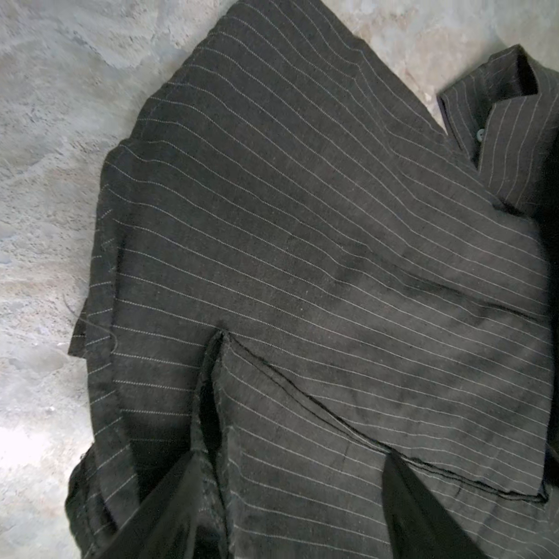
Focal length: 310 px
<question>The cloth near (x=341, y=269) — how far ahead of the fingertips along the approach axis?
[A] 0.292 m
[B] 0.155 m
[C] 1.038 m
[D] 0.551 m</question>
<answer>[B]</answer>
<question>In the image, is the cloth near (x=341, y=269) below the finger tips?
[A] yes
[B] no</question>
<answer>[B]</answer>
